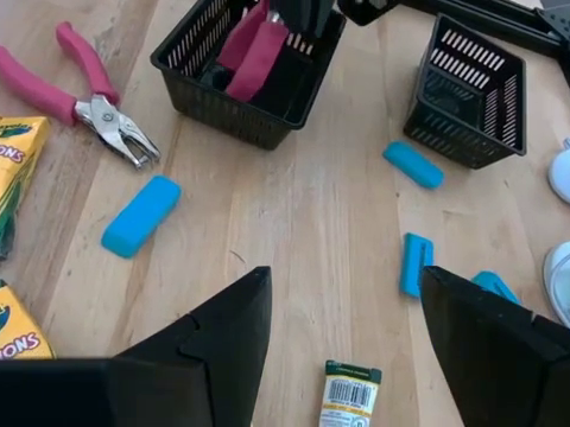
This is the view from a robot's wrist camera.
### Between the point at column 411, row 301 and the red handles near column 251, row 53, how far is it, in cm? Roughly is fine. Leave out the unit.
22

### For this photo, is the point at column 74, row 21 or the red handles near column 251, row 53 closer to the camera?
red handles near column 251, row 53

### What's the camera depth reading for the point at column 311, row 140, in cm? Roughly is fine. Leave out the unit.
34

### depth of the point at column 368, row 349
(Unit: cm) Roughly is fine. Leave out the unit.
26

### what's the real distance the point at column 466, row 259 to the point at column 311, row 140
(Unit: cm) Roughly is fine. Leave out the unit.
17

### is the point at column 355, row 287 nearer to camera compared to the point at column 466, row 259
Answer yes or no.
Yes.

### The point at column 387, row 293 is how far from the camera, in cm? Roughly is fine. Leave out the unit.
29

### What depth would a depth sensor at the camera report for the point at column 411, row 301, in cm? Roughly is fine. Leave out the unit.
29

